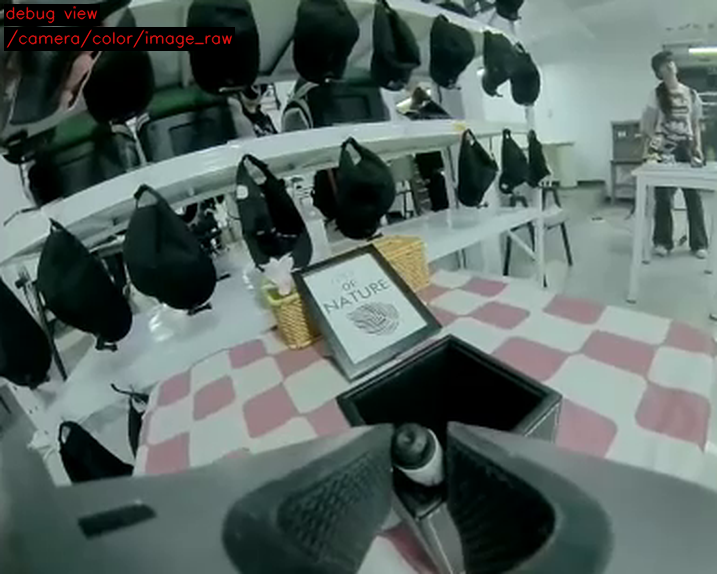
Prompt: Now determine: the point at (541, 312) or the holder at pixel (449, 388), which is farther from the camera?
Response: The point at (541, 312)

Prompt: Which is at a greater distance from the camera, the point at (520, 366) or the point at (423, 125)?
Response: The point at (423, 125)

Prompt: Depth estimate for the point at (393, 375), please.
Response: ~16.2 cm

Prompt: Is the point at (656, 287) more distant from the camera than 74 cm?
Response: Yes

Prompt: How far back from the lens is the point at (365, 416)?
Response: ~16.0 cm

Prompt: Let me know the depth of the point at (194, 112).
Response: ~65.5 cm

